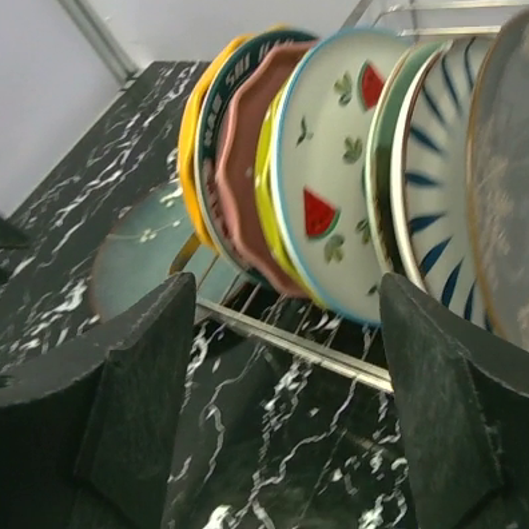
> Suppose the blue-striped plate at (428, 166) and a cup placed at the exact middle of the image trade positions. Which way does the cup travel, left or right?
right
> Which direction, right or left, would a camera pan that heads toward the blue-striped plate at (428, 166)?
right
